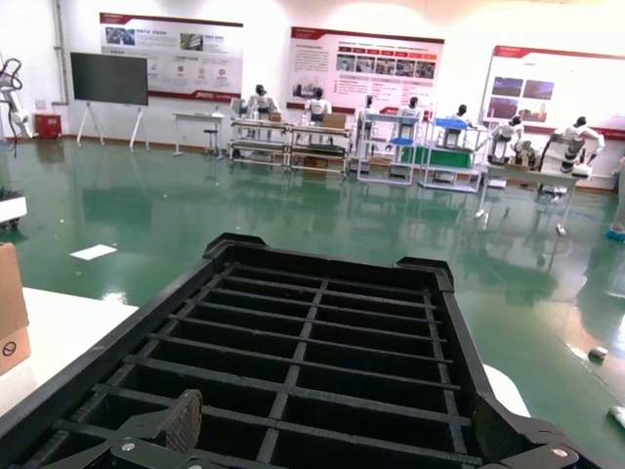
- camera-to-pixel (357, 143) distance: 18.7 feet
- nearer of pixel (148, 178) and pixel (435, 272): pixel (435, 272)
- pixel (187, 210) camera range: 12.1 feet
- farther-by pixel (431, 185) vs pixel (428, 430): 17.7 feet
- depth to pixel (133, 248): 9.0 feet
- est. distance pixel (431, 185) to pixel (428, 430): 18.7 feet
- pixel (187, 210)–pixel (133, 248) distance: 3.3 feet
